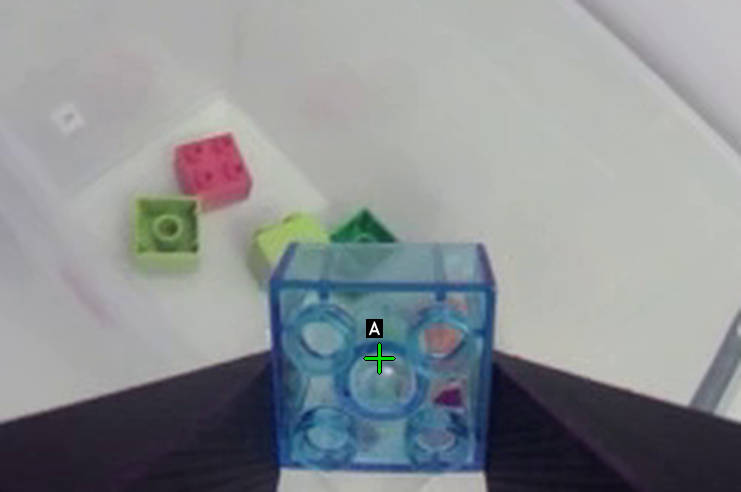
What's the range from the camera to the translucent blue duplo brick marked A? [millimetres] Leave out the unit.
94
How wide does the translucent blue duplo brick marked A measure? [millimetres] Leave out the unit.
30
